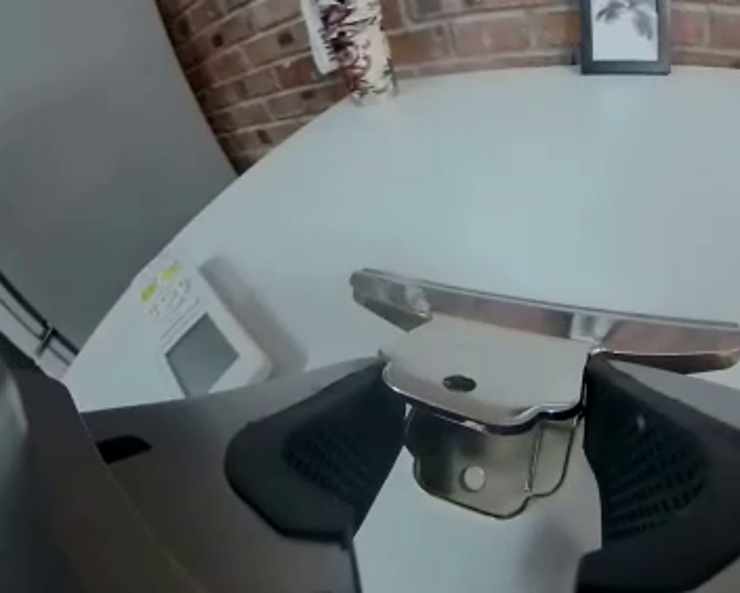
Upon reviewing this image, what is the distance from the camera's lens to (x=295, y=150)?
346 millimetres

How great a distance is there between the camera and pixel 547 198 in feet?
0.527

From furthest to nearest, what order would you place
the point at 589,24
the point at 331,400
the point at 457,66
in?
1. the point at 457,66
2. the point at 589,24
3. the point at 331,400

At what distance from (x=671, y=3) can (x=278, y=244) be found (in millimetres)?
489

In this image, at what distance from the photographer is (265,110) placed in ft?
2.003

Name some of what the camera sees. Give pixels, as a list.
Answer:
- metal clamp (541, 314)

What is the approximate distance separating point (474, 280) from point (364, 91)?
326mm

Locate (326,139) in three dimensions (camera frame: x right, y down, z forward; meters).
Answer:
(-0.056, -0.167, 0.335)

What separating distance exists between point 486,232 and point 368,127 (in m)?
0.228

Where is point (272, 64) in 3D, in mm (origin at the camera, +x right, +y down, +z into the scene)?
(-212, -402, 510)

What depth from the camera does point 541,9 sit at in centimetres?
24.1

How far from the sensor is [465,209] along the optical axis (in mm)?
183

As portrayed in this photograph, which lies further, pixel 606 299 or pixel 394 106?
pixel 394 106

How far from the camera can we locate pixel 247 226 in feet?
0.883

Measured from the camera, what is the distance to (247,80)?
570 millimetres

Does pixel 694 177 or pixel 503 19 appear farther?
pixel 503 19

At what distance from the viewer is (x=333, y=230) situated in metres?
0.219

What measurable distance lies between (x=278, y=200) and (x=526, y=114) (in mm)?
238
